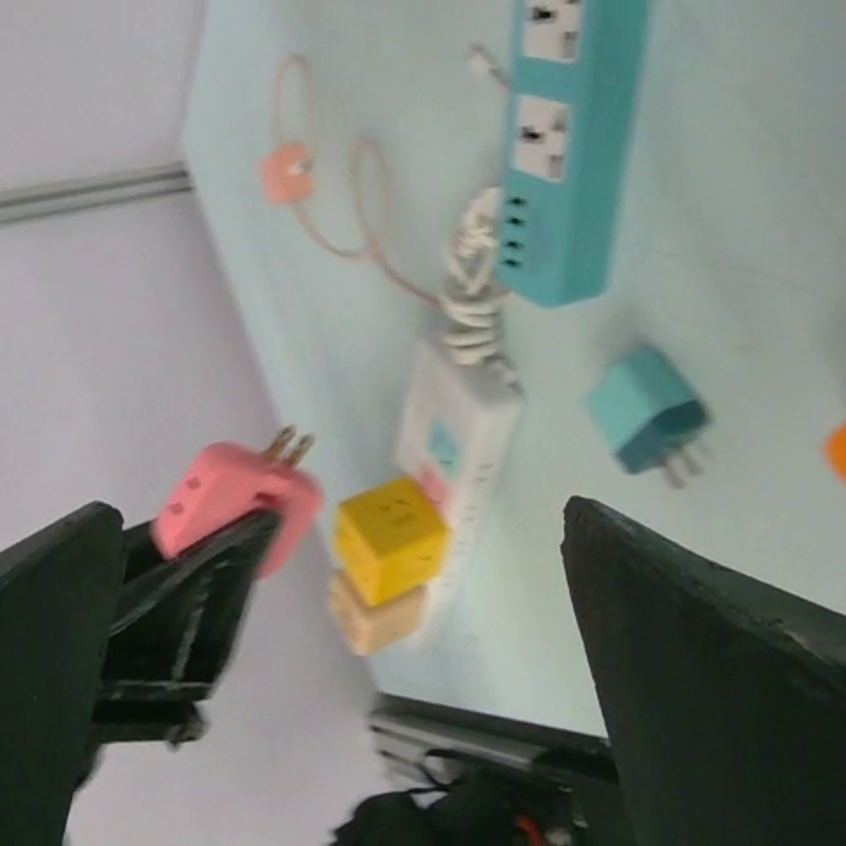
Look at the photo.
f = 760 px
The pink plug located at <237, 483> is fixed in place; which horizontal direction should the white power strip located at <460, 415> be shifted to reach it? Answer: Left
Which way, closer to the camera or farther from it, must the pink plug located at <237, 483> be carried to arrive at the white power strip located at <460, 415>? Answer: Farther
